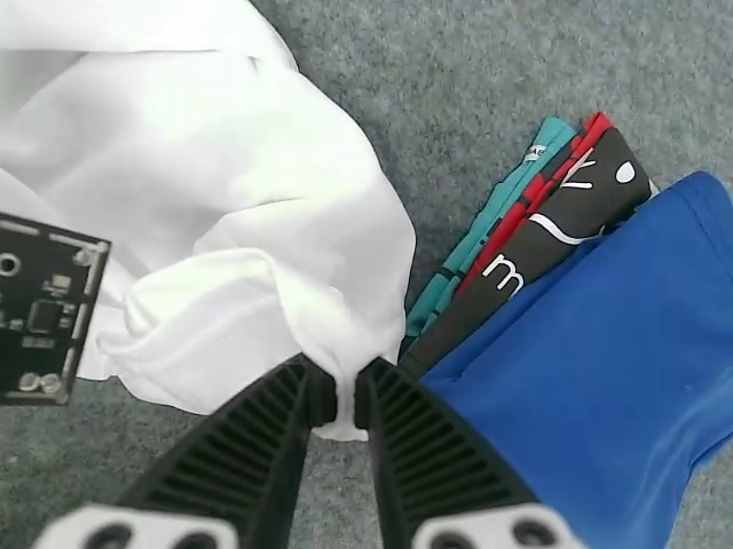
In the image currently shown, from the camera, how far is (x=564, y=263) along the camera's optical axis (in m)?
0.241

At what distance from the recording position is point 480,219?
0.881 feet

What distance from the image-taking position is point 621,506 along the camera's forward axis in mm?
219

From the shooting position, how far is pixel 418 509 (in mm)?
82

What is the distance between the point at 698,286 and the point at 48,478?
28.3 cm

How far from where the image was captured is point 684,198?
23.1cm

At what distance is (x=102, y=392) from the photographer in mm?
207

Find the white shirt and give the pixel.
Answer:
(230, 206)

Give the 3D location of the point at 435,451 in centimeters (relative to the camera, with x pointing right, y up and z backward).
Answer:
(1.1, -3.2, -9.5)

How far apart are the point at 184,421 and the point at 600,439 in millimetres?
177

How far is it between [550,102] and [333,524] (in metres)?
0.254

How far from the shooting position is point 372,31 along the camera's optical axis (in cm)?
24.6

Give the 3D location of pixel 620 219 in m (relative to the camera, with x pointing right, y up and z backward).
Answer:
(0.117, 0.027, -0.250)

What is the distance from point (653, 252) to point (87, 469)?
25.4 centimetres

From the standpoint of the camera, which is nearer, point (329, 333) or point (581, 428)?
point (329, 333)

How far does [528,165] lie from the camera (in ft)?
0.897

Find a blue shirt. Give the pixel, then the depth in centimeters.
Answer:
[596, 366], 22.1 centimeters

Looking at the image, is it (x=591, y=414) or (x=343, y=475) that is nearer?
(x=591, y=414)
